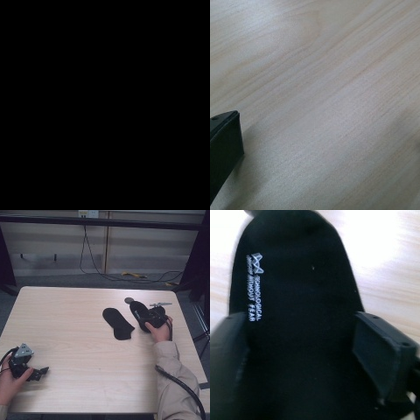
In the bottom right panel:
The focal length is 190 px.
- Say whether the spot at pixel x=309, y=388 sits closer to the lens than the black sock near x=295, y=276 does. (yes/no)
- Yes
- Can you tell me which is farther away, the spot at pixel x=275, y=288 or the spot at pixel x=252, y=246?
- The spot at pixel x=252, y=246.
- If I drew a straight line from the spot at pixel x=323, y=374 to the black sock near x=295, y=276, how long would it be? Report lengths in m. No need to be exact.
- approx 0.07 m
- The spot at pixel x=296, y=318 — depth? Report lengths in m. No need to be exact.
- Close to 0.11 m.
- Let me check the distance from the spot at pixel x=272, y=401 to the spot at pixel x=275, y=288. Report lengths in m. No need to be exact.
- My estimate is 0.07 m.
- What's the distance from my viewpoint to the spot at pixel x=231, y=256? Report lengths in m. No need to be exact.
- Maybe 0.13 m.
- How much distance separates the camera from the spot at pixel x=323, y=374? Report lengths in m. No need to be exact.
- It's roughly 0.09 m from the lens.
